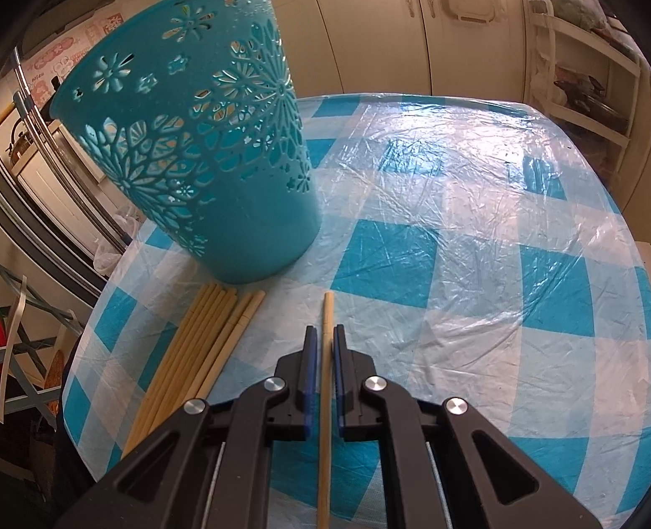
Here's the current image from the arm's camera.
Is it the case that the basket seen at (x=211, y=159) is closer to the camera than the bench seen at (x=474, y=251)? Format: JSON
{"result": true}
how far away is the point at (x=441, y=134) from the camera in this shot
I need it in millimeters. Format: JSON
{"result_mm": 210}
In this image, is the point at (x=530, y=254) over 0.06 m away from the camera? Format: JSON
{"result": true}
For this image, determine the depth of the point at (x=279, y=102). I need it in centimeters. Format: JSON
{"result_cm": 9.9}
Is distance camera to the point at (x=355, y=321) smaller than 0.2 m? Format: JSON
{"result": true}
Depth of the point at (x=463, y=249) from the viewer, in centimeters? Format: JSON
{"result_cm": 13.9}
